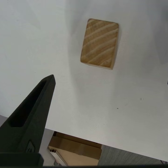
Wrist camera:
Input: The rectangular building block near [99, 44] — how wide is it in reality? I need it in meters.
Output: Probably around 0.027 meters.
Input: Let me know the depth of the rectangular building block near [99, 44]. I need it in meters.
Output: About 0.118 meters from the camera.
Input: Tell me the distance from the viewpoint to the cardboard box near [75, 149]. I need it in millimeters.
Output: The camera is 860 millimeters from the cardboard box near [75, 149].
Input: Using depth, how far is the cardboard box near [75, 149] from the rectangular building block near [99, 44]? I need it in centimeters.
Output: Estimated: 85.5 centimeters.
